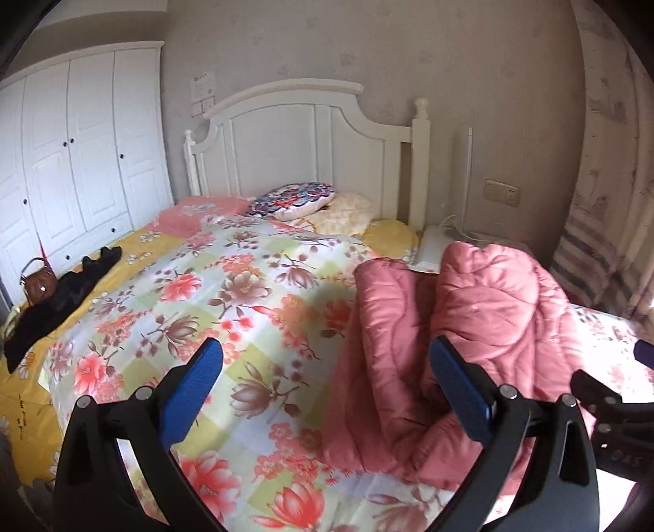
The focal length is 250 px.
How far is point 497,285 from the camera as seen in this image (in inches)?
9.03

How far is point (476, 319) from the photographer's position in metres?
0.200

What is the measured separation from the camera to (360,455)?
0.579ft

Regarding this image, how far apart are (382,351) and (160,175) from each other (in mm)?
2293

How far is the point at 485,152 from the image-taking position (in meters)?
0.847

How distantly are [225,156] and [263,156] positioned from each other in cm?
32.2

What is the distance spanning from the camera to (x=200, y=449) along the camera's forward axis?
0.670 feet

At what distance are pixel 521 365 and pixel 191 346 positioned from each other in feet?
1.224

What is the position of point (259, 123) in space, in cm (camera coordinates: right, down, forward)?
(-37.2, -81.5, 120.4)

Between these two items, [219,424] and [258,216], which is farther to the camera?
[258,216]

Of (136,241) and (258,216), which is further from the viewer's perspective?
(136,241)

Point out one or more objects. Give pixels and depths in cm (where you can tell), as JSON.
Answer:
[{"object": "bedspread", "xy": [229, 295], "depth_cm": 37.7}, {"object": "black garment", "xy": [61, 298]}, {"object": "white headboard", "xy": [298, 135], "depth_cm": 115.6}]

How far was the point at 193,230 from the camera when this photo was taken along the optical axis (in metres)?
1.145

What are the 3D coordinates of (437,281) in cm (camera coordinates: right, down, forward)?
(12.7, 1.3, 27.0)

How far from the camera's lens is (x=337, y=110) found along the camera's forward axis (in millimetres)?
1006

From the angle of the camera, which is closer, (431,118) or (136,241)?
(431,118)

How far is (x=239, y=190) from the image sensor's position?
1493 mm

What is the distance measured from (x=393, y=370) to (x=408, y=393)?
0.028m
